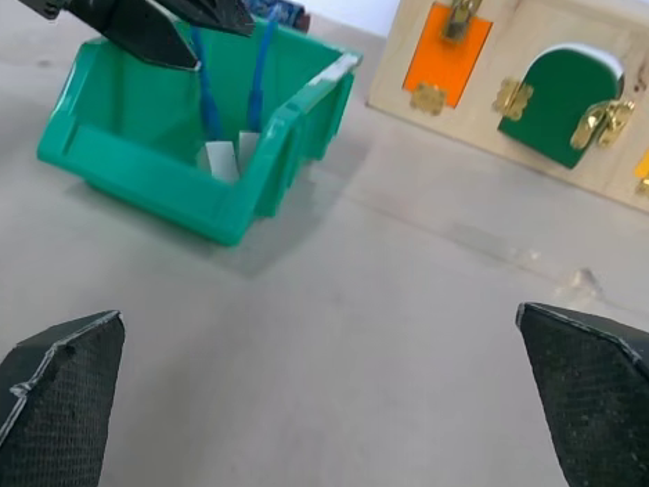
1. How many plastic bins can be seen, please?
One bin.
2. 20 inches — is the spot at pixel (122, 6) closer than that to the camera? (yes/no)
Yes
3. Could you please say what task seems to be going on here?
Handling items in a bin.
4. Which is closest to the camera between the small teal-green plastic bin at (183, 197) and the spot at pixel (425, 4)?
small teal-green plastic bin at (183, 197)
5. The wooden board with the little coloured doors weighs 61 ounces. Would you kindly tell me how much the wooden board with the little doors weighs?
The wooden board weighs 61 ounces.
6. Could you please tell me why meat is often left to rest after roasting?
Resting helps the meat keep its juices when it is sliced.
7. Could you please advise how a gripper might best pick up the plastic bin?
Grip its rim and keep it level.
